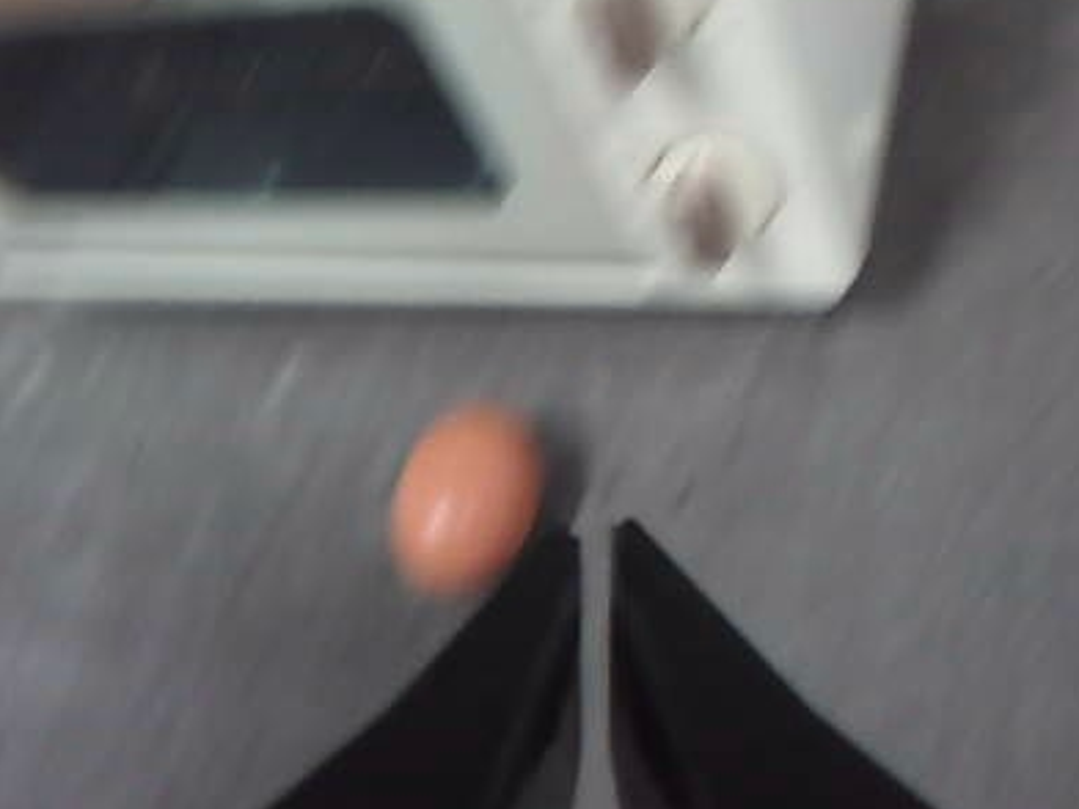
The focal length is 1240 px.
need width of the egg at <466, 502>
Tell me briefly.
The true width of the egg at <466, 502> is 1.7 in.
